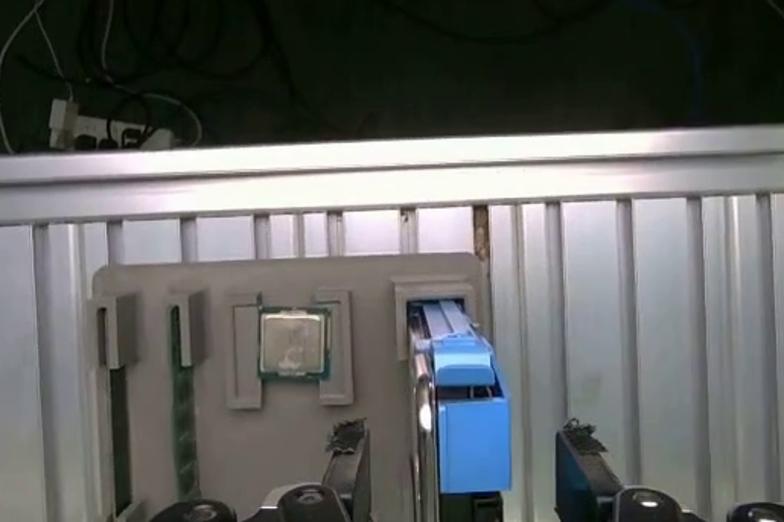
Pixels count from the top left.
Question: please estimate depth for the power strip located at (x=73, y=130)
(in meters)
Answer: Close to 1.111 meters.

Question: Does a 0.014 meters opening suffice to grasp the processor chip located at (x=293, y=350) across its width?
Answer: no

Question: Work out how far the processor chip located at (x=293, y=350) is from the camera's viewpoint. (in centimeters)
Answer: 30.5 centimeters from the camera.

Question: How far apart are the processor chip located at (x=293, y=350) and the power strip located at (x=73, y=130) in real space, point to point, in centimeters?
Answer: Straight line: 101.7 centimeters.

